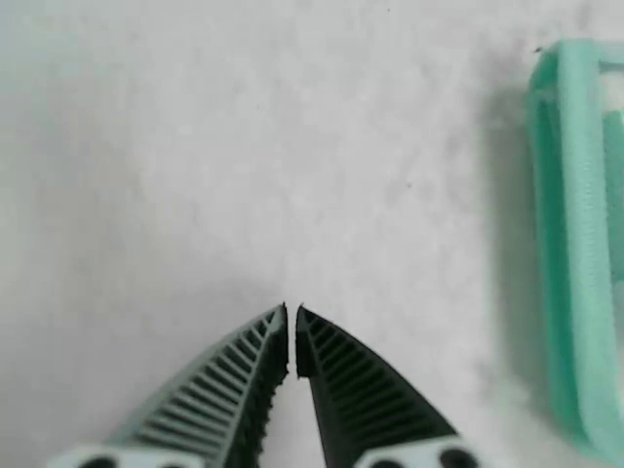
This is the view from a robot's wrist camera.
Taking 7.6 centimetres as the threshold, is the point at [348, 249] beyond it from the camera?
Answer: Yes
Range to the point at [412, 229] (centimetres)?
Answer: About 18.9 centimetres
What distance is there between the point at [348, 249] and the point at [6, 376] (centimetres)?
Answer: About 15.3 centimetres
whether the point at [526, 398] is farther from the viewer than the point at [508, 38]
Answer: No
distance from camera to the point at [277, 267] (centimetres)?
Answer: About 18.9 centimetres
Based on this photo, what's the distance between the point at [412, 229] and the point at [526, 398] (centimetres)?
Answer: About 7.9 centimetres
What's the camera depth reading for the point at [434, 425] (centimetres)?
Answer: About 8.8 centimetres
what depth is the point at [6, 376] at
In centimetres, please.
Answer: About 18.4 centimetres
